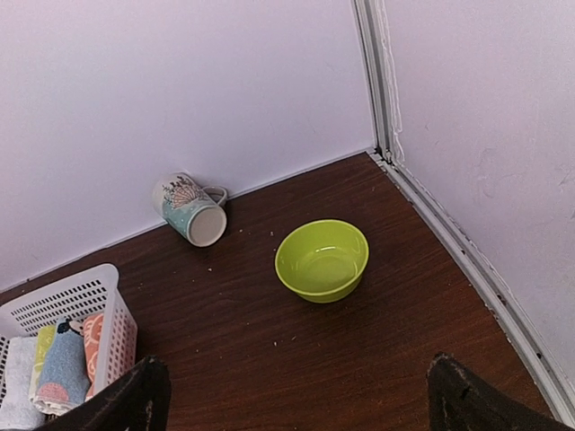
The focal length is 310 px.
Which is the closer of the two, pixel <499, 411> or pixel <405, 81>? pixel <499, 411>
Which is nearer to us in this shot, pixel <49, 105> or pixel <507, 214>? pixel <507, 214>
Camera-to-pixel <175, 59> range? 430 mm
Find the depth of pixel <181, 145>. 522 mm
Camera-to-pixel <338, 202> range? 495 mm
